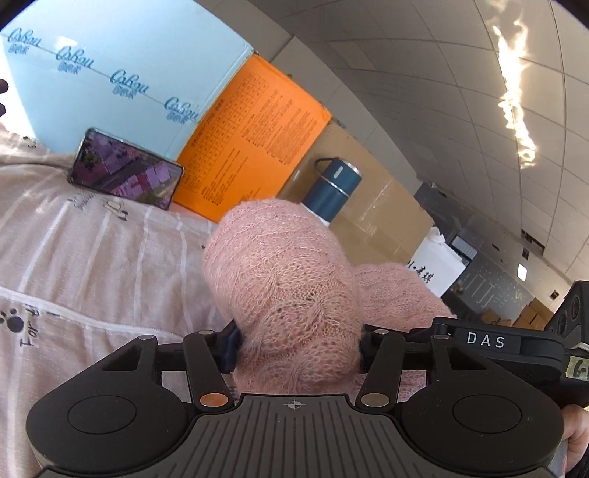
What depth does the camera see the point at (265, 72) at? 14.8 in.
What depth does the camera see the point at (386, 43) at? 84.4 in.
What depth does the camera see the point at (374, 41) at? 88.9 in.
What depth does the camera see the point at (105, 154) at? 10.4 in.
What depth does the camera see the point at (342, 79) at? 148.6 in.
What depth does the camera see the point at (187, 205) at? 17.3 in.
